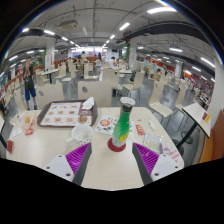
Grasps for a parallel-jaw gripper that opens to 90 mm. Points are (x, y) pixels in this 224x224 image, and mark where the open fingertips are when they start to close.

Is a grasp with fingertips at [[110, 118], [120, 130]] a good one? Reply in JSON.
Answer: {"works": false, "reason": "misses"}

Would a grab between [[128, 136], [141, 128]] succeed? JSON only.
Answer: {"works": false, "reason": "misses"}

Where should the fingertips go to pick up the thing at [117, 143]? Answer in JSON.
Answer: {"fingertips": [[116, 109], [132, 118]]}

